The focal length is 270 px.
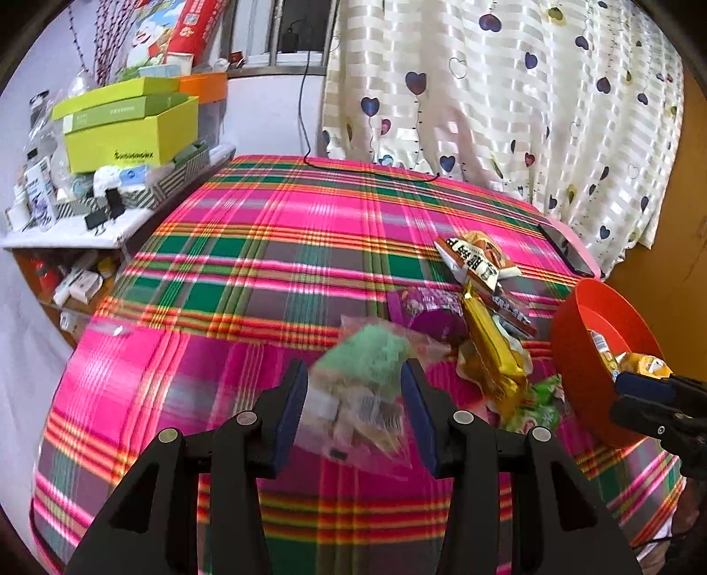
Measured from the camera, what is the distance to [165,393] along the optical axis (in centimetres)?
15.2

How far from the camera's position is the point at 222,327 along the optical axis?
0.201 metres

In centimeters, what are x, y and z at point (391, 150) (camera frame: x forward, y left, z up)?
(60.6, -10.0, 36.6)

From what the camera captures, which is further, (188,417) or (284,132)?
(284,132)

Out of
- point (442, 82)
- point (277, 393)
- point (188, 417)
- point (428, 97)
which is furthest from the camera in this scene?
point (428, 97)

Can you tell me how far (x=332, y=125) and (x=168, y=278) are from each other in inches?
21.50

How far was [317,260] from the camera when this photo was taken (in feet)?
0.908

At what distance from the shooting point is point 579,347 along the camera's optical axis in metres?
0.181

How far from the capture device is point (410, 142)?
616 mm

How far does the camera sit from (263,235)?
29.7cm

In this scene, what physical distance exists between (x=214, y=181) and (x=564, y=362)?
0.559m

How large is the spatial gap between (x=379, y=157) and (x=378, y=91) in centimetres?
16.7

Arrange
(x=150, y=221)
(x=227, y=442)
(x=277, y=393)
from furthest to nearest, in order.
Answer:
(x=150, y=221), (x=277, y=393), (x=227, y=442)

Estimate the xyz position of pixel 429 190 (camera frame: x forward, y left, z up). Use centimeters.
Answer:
(48.4, -15.1, 20.5)

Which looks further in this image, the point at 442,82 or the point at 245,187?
the point at 442,82

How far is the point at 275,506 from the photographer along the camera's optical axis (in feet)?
0.387

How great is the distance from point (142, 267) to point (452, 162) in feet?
2.261

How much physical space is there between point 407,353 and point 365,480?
0.083 metres

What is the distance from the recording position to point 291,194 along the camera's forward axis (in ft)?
1.261

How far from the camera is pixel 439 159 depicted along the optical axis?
60.1cm

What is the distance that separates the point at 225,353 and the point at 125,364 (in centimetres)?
9.2

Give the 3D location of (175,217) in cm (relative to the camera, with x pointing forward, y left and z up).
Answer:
(30.9, 24.5, 11.1)

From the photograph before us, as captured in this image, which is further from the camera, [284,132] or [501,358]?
[284,132]
